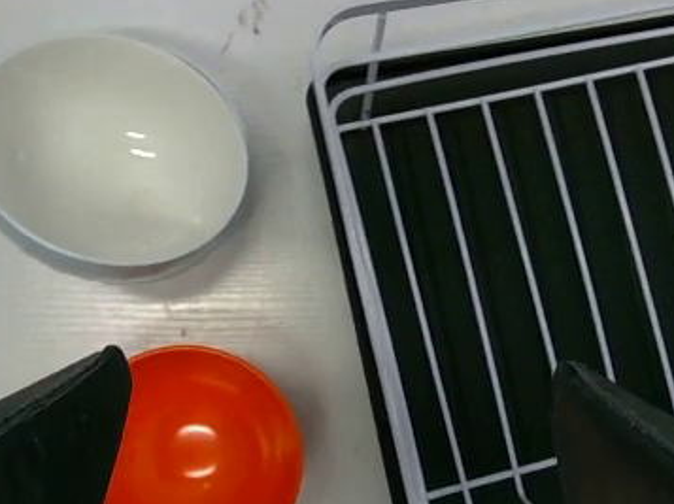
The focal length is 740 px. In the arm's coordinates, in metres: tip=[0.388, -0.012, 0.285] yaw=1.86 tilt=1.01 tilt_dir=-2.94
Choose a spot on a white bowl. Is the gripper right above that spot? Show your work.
White bowl: at (108, 150)
Spot straight below the gripper: (290, 377)
Offset right in the image ~ -0.096 m
Offset up in the image ~ 0.112 m
Image right, in the arm's axes = (cos(yaw), sin(yaw)) = (cos(1.86), sin(1.86)) = (-0.285, 0.958)
Image up, in the arm's axes = (-sin(yaw), cos(yaw)) = (-0.958, -0.285)
Move = offset right * image right + offset up * image up = -0.096 * (-0.285, 0.958) + 0.112 * (-0.958, -0.285) = (-0.080, -0.124) m
New position = tip + move = (0.388, -0.012) + (-0.080, -0.124) = (0.308, -0.136) m
Length of the move = sqrt((-0.080)**2 + (-0.124)**2) = 0.148 m
Lined up (within 0.02 m)? 0.148 >= 0.02, so no
